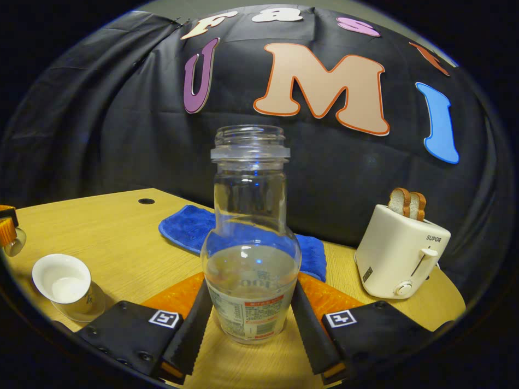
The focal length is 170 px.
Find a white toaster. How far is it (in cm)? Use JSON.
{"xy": [386, 266], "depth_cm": 20.3}
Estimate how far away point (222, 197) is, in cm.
9.2
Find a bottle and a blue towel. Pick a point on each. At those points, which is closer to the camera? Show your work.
Bottle: pixel (250, 251), depth ≈ 9.0 cm
Blue towel: pixel (187, 225), depth ≈ 37.2 cm
Comparison: 9.0 < 37.2
Closer to the camera: bottle
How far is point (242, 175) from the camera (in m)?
0.09
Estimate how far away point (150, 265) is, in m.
0.24
